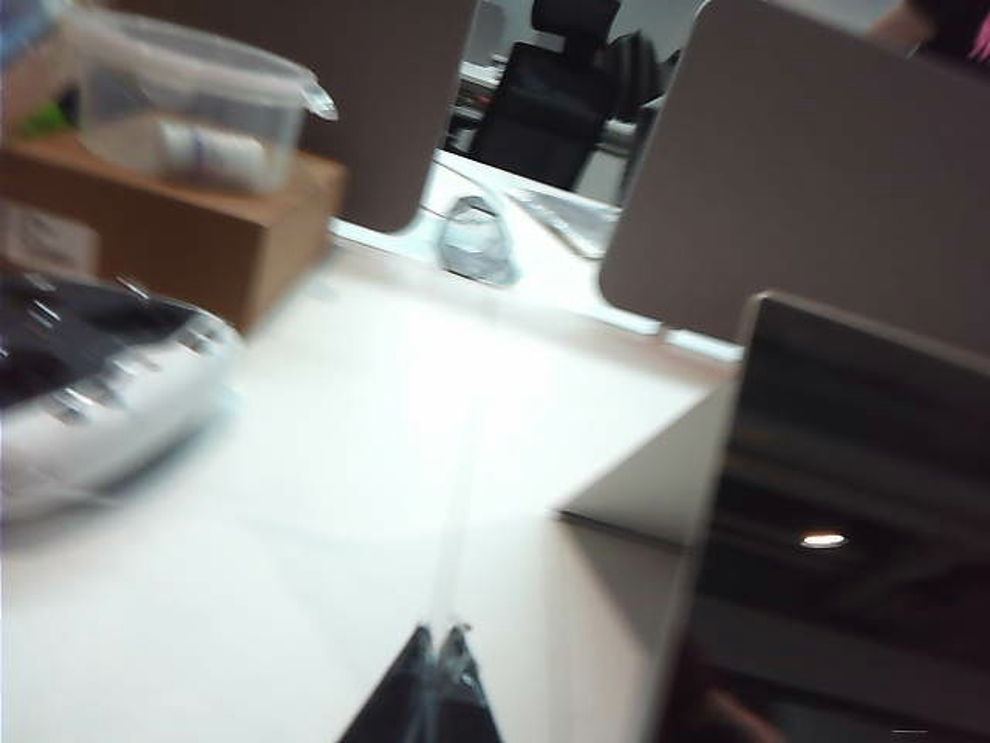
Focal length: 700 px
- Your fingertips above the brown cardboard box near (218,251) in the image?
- No.
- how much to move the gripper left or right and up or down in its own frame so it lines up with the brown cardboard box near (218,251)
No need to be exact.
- Left by 194 mm, down by 46 mm.
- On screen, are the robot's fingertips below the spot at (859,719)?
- No.
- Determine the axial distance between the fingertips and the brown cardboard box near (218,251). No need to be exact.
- Roughly 358 mm.
